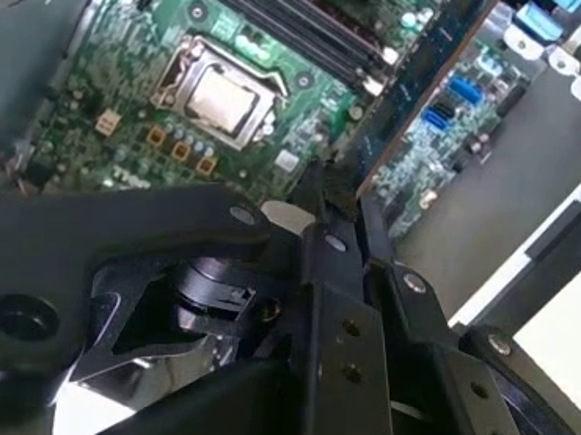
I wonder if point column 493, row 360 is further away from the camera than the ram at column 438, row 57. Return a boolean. false
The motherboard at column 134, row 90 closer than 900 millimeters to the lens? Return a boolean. true
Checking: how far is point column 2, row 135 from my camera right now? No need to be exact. roughly 37 centimeters
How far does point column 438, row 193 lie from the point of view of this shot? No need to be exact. roughly 42 centimeters
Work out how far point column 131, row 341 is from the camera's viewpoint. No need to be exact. roughly 10 centimeters
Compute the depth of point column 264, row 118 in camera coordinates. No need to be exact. roughly 40 centimeters
